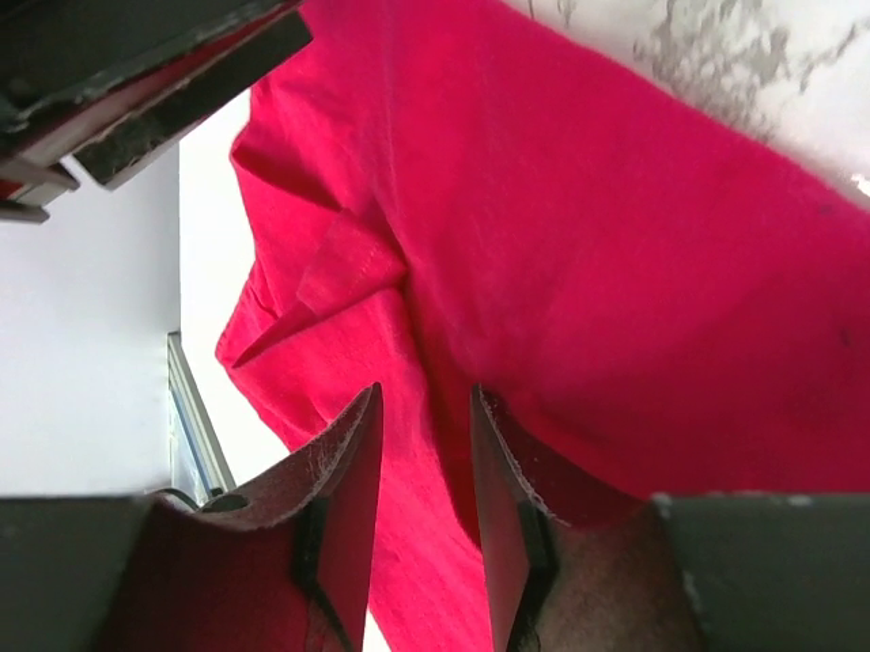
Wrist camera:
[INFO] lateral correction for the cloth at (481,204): right
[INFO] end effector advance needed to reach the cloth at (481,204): 1.4 inches
